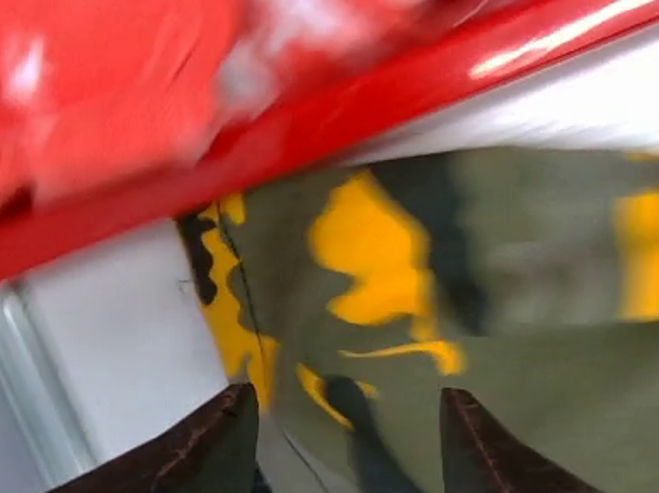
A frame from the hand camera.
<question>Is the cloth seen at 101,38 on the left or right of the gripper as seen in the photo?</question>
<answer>Left</answer>
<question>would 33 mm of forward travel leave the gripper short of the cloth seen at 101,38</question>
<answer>Yes</answer>
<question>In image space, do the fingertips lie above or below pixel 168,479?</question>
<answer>Above</answer>
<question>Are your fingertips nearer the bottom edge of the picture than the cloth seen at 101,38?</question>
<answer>Yes</answer>
